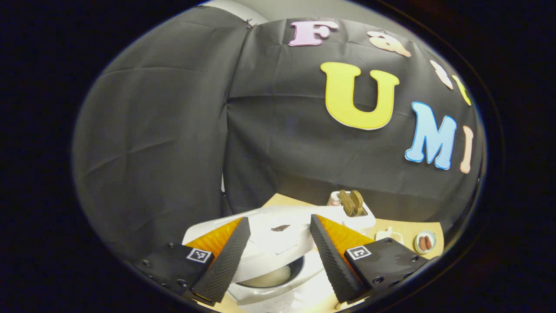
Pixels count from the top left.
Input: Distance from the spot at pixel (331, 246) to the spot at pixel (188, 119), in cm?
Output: 71.2
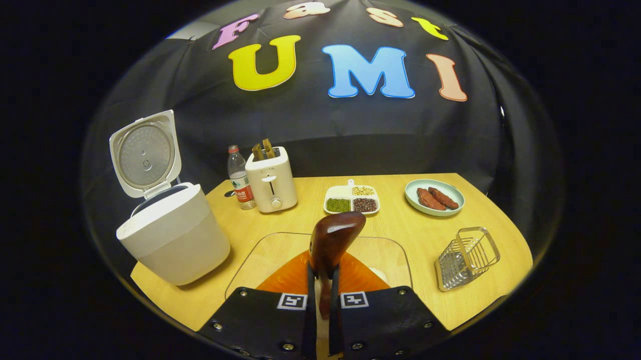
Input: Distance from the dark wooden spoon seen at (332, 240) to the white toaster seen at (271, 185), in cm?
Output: 35.3
